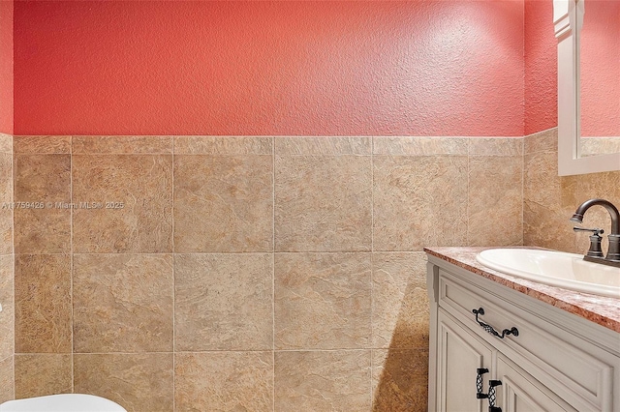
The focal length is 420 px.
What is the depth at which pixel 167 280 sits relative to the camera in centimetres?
185

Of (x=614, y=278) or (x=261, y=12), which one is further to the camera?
(x=261, y=12)

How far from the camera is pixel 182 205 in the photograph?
185 centimetres

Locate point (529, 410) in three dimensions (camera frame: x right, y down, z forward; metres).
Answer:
(0.52, 0.49, 1.01)

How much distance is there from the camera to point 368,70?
1893mm

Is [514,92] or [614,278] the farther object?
[514,92]

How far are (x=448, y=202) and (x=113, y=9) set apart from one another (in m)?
1.70

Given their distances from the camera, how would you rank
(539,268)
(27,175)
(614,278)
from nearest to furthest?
1. (614,278)
2. (539,268)
3. (27,175)

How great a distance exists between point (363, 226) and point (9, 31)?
5.74ft

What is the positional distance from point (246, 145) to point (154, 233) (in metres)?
0.55

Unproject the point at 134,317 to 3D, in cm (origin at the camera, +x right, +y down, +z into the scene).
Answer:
(-76, 49, 184)

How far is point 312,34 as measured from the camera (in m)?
1.89

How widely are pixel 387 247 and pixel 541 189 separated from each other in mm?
683

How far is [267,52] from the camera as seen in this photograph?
6.17ft

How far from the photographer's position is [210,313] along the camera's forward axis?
1854mm

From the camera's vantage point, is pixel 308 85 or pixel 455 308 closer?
pixel 455 308

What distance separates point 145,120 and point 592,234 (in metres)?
1.78

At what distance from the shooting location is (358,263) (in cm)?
188

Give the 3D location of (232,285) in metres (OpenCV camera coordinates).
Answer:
(-0.34, 0.35, 1.86)

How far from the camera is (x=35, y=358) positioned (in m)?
1.83

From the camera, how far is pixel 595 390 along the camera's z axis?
790mm

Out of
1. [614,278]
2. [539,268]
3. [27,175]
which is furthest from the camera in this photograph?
[27,175]

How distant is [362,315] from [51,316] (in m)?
1.35
